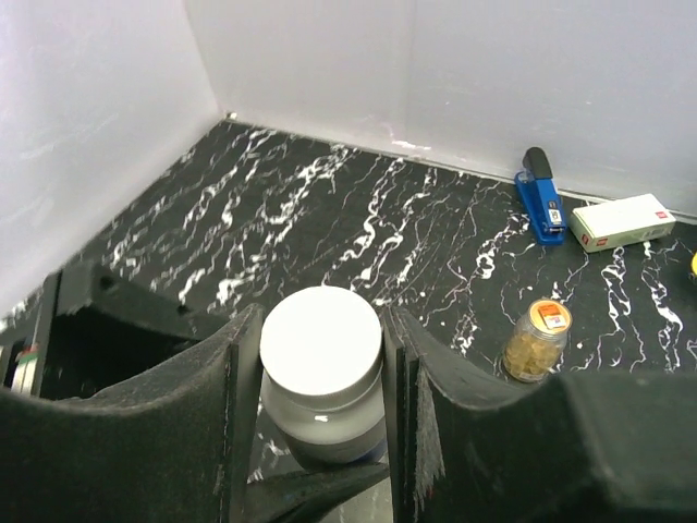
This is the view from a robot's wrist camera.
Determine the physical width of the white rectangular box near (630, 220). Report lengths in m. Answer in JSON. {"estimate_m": 0.061}
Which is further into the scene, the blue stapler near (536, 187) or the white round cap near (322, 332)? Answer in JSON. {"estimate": "blue stapler"}
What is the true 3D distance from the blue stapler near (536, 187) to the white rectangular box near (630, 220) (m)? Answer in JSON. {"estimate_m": 0.124}
